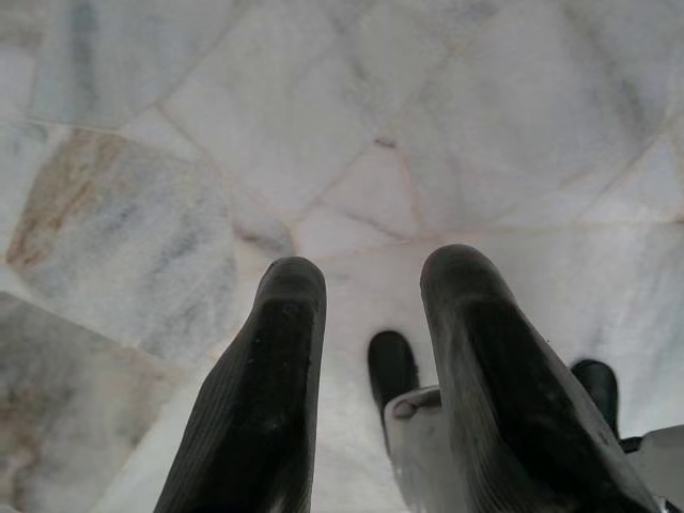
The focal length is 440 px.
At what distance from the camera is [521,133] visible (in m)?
0.660

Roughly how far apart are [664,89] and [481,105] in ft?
0.878

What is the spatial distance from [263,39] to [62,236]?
47.5cm

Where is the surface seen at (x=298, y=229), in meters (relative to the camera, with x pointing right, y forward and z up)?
(-0.076, 0.683, 0.043)

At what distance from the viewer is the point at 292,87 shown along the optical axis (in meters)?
0.704

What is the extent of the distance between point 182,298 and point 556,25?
72.9cm

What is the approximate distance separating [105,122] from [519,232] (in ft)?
2.321

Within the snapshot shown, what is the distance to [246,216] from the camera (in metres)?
0.693

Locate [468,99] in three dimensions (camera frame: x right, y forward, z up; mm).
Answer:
(189, 672, 243)

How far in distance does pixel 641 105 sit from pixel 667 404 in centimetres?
44.0

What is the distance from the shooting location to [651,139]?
64.2 centimetres

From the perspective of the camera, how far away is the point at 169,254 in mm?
704

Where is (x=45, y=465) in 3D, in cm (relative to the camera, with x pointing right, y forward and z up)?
(-49.3, 70.5, -34.1)

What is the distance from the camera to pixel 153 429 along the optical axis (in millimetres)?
688

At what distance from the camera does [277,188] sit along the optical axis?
0.692 metres

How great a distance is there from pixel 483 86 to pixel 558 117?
0.401ft

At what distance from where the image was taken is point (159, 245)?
707mm

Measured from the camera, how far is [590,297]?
2.086 feet
